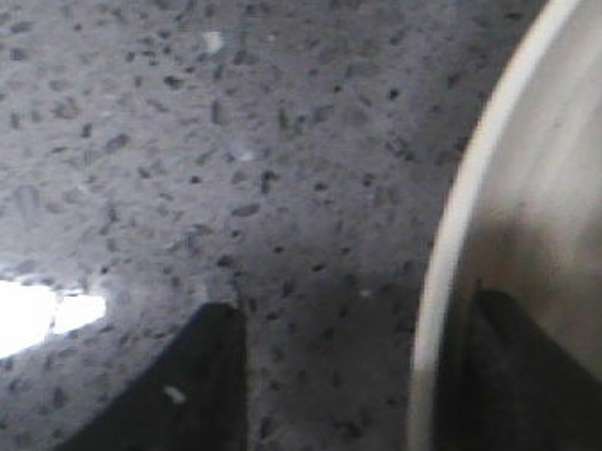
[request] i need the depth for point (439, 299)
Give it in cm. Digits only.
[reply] 11
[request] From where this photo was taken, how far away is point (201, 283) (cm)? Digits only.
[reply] 14
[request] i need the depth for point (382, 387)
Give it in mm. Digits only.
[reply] 142
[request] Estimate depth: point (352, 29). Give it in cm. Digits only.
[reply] 14
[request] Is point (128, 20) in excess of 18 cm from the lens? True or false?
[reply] False.
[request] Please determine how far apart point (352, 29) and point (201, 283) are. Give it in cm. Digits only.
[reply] 5
